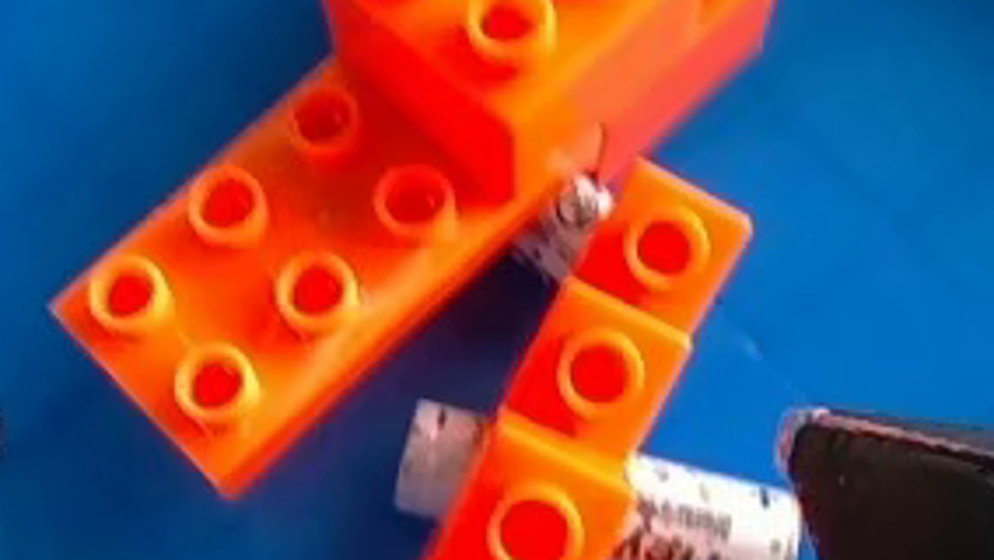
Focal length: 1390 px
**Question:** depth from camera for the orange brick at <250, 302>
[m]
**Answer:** 0.148m

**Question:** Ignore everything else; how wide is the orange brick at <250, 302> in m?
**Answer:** 0.027m

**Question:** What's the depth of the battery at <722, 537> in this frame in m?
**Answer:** 0.151m

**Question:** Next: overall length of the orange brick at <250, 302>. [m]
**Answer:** 0.043m

